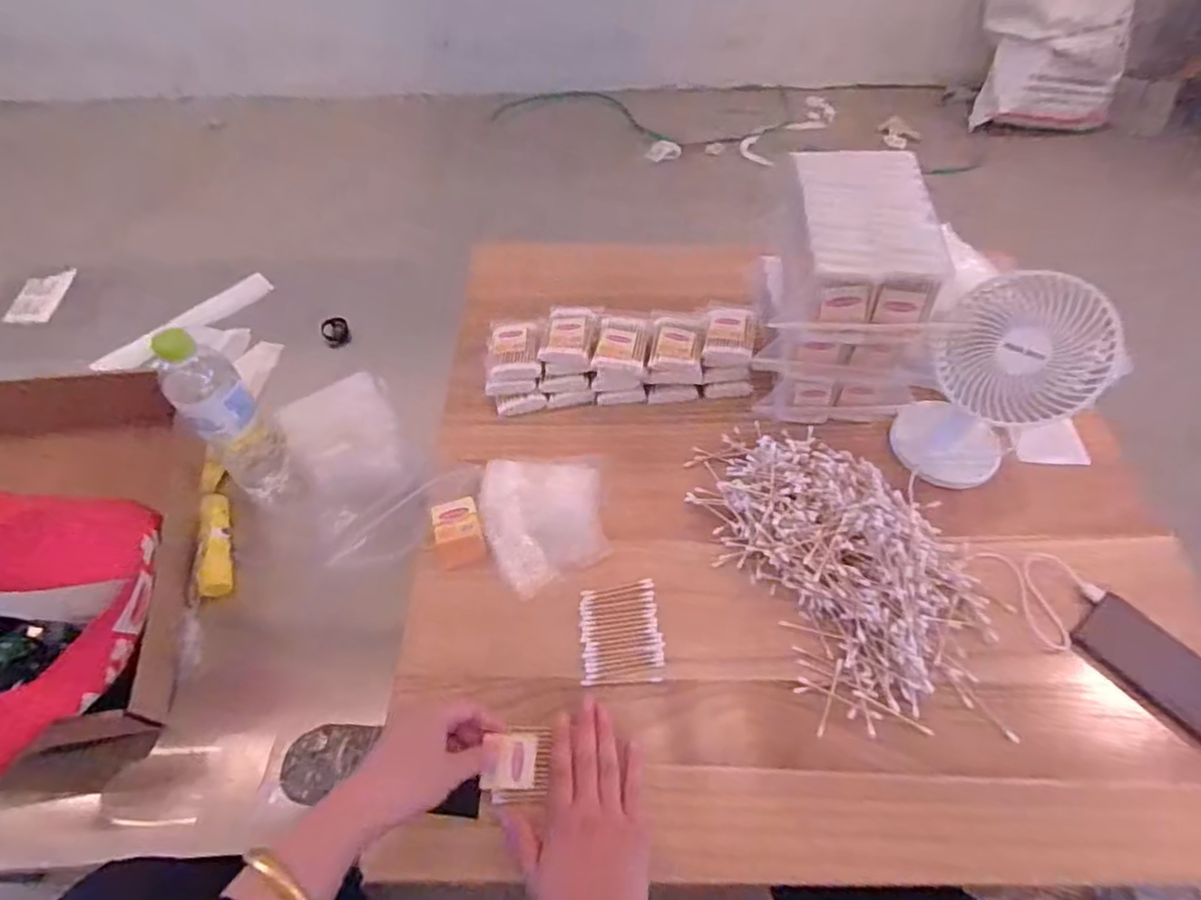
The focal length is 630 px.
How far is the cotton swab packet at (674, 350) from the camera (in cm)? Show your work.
Opposite edges: (674, 316), (674, 385)
Real span ≈ 8.0 cm
Apparent span = 385 - 316 = 69 px
Distance = focal length × real span / apparent span = 630 × 8.0 / 69 = 73.0 cm
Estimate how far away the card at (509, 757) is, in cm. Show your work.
Opposite edges: (509, 731), (509, 791)
Real span ≈ 4.8 cm
Apparent span = 791 - 731 = 60 px
Distance = focal length × real span / apparent span = 630 × 4.8 / 60 = 50.4 cm
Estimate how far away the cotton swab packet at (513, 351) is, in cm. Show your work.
Opposite edges: (513, 322), (513, 380)
Real span ≈ 6.8 cm
Apparent span = 380 - 322 = 58 px
Distance = focal length × real span / apparent span = 630 × 6.8 / 58 = 73.9 cm
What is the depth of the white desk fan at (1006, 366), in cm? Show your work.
Opposite edges: (892, 451), (1105, 295)
Real span ≈ 26.0 cm
Apparent span = √((1105 - 892)² + (451 - 295)²) = 264 px
Distance = focal length × real span / apparent span = 630 × 26.0 / 264 = 62.0 cm
